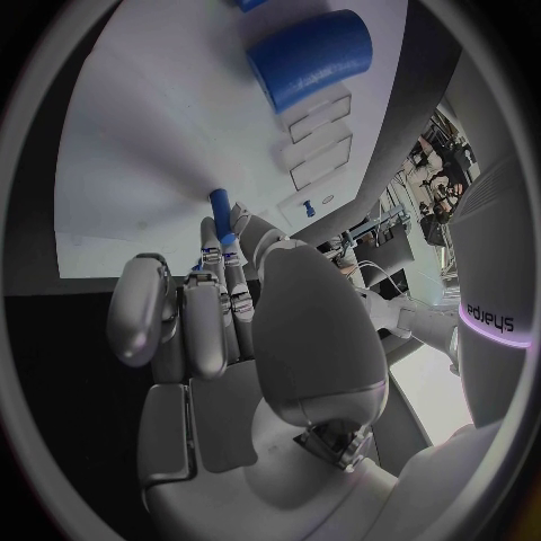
The offset in depth of the point at (383, 234) relative to the small blue peg seen at (220, 213) is 107.9 centimeters.
Of the pair the point at (223, 108) and the point at (274, 213), the one farther out is the point at (274, 213).
In the depth comparison of the point at (369, 123) and the point at (392, 240), the closer one is the point at (369, 123).
Along the camera's viewing axis, the point at (191, 191) is 11.9 centimeters out.
